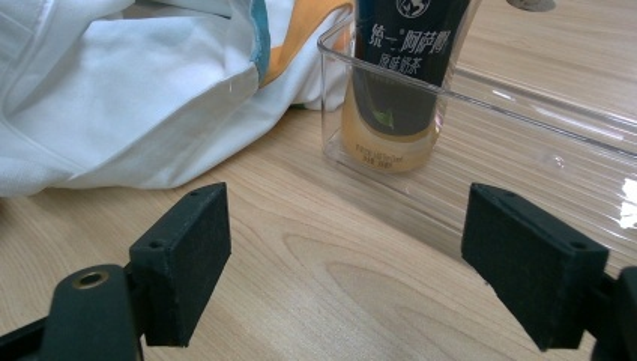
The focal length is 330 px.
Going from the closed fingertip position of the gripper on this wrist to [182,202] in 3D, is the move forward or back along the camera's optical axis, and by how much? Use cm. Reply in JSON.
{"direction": "back", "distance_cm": 2.8}

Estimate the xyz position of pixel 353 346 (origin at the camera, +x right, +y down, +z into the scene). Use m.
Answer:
(0.016, 0.073, 0.143)

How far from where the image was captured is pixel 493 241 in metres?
0.09

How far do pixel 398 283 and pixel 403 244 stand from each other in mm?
22

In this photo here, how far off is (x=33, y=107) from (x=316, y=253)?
0.25 m

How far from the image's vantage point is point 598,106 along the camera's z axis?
242 millimetres

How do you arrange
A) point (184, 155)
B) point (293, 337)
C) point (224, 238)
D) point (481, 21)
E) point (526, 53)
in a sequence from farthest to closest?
point (481, 21) > point (526, 53) > point (184, 155) > point (293, 337) > point (224, 238)

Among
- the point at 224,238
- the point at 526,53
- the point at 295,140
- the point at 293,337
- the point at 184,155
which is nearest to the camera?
the point at 224,238

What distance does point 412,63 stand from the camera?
0.502 feet

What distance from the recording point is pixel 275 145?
224 mm

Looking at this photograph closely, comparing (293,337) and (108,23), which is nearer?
(293,337)

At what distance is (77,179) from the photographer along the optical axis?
6.78 inches

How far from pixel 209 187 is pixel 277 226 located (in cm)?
9.4

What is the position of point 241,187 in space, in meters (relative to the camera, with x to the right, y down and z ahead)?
(-0.047, 0.004, 0.202)

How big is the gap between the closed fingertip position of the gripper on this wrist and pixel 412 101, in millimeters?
63

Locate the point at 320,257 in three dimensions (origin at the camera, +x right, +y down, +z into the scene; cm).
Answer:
(0.1, 4.1, 17.1)

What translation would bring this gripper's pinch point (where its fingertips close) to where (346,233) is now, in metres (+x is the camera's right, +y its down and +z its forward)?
(0.007, 0.023, 0.067)

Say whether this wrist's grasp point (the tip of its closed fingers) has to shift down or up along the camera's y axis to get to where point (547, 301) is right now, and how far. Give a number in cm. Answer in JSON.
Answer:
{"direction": "down", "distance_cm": 1.9}

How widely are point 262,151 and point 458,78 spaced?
17.3 cm

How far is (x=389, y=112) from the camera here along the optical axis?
15.6 centimetres

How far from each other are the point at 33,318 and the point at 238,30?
0.21 m

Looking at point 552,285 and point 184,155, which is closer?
point 552,285

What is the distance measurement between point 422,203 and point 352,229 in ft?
0.15

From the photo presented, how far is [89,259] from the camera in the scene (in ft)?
0.57

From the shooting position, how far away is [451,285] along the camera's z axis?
0.16 m

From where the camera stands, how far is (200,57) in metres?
0.24

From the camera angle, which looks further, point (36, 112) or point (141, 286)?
point (36, 112)
